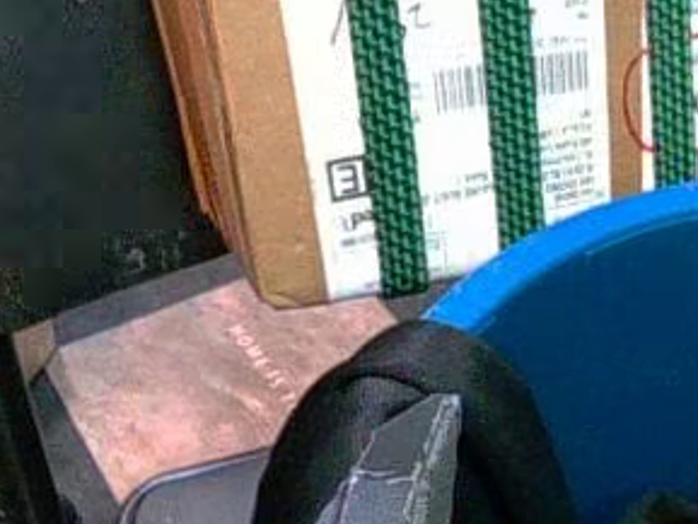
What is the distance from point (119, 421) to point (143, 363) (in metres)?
0.081

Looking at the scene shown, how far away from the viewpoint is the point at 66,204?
0.381 meters

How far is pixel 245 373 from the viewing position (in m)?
1.093

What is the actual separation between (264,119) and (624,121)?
4.43 inches

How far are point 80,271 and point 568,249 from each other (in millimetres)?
201

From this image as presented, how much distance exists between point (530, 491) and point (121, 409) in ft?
2.895

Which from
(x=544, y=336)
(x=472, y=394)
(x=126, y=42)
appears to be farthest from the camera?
(x=126, y=42)

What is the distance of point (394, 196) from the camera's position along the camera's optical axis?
290 mm

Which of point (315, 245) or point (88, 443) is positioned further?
point (88, 443)

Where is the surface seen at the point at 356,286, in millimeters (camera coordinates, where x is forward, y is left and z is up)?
(297, -3, -8)

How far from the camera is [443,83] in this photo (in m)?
0.285

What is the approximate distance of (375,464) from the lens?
0.092 metres

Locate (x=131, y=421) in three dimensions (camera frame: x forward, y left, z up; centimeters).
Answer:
(104.5, 21.5, -16.3)

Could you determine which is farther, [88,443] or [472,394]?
[88,443]

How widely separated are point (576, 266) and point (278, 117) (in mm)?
90

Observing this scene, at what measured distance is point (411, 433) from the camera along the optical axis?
98 mm

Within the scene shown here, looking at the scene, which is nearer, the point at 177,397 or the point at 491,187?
the point at 491,187

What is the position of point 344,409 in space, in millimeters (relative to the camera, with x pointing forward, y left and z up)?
(215, 0, -32)

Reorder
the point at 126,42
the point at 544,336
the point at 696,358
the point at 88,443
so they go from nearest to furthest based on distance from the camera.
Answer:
the point at 544,336
the point at 696,358
the point at 126,42
the point at 88,443

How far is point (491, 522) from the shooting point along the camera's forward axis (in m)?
0.214

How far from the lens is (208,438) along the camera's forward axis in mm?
1028

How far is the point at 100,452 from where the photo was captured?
1.016 m

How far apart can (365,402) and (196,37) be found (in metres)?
0.121
